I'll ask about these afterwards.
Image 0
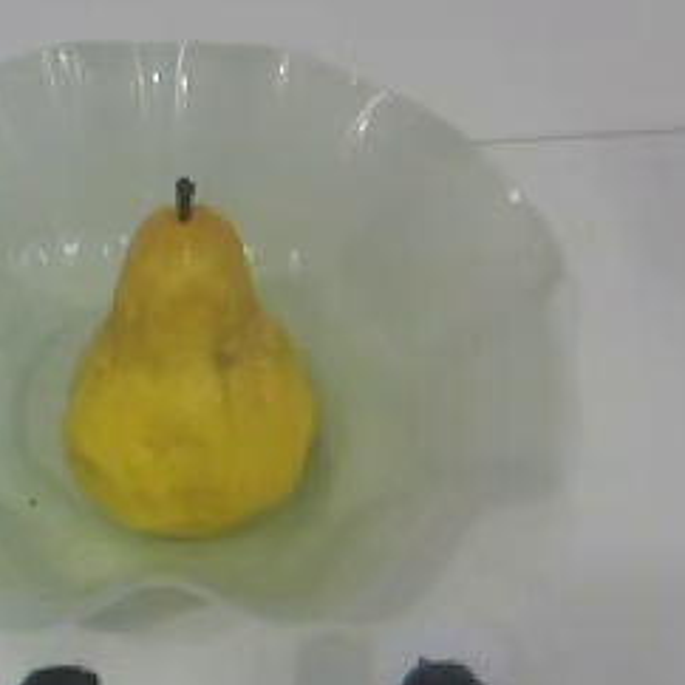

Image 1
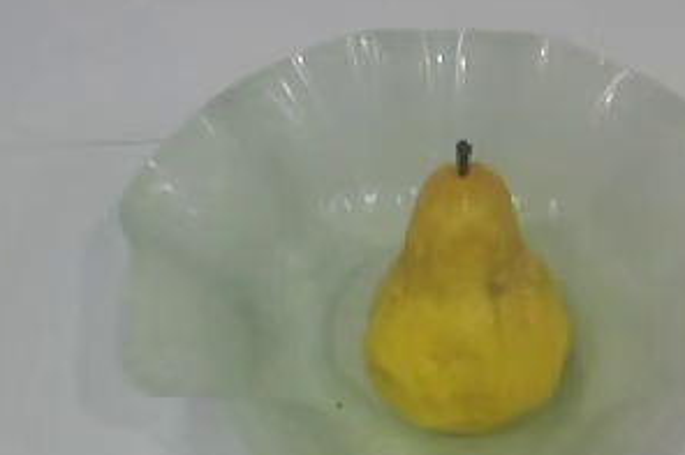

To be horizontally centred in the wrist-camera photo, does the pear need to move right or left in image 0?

Right.

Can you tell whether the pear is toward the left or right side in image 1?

Right.

